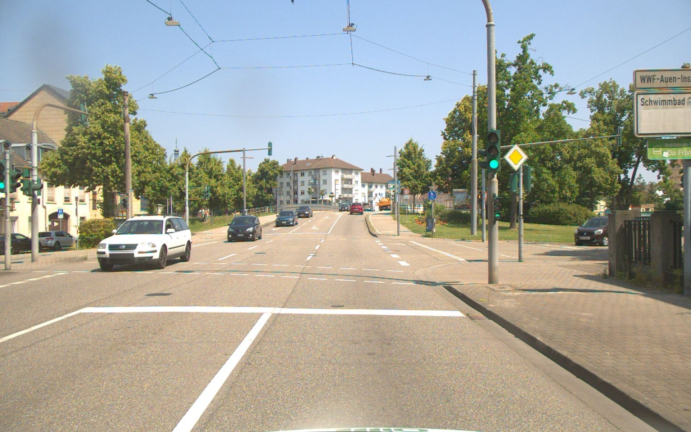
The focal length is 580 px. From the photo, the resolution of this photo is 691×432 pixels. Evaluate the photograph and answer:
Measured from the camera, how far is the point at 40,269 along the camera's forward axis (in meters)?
17.9

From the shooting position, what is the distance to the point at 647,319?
26.6 feet

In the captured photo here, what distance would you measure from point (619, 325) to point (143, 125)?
152ft

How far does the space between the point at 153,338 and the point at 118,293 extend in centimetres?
472

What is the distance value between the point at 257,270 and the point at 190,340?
8944mm

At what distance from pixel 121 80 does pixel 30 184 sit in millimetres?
22348

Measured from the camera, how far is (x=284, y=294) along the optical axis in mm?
11157

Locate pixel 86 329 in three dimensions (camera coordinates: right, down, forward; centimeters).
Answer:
(-351, 148, 771)

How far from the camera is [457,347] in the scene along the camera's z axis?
6810 mm

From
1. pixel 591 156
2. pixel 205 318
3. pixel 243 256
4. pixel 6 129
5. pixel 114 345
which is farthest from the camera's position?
pixel 591 156

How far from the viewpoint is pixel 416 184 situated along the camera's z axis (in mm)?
73322

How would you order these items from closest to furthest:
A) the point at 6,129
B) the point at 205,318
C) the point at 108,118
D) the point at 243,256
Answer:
the point at 205,318, the point at 243,256, the point at 108,118, the point at 6,129

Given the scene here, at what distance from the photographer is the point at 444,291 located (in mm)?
12000

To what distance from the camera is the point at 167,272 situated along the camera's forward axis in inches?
610

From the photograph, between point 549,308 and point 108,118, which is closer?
point 549,308

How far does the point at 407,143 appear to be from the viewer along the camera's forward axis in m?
75.4

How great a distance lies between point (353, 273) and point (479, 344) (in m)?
8.47

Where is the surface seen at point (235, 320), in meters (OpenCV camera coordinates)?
(-1.65, 1.47, 8.35)

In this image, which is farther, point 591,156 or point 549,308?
point 591,156

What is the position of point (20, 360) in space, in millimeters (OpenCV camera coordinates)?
(-3445, 1476, 6058)

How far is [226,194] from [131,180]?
75.4 ft

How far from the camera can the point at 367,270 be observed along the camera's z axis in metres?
16.2
